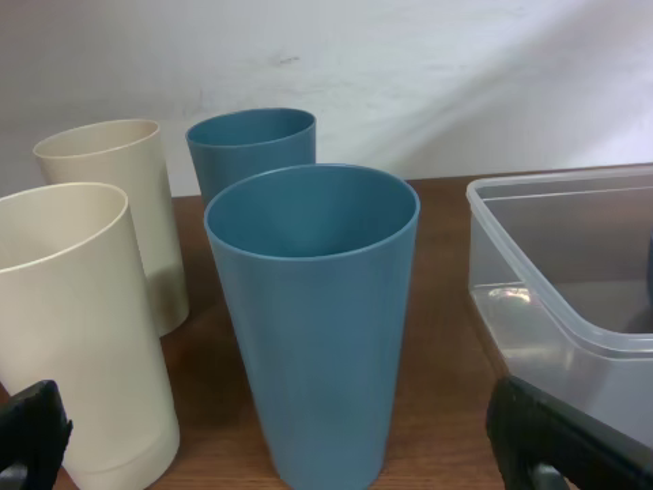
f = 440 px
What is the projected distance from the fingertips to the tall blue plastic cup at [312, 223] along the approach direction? It's 151 mm.
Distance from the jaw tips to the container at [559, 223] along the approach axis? The container at [559, 223] is 256 mm ahead.
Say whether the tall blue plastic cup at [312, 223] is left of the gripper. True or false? False
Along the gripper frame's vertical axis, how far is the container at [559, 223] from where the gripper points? The gripper's vertical error to the container at [559, 223], expressed in its own frame, is 68 mm down.
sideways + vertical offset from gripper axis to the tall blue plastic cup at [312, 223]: It's 17 mm to the right and 23 mm down.
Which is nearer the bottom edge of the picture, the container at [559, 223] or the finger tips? The finger tips are nearer the bottom of the picture than the container at [559, 223].
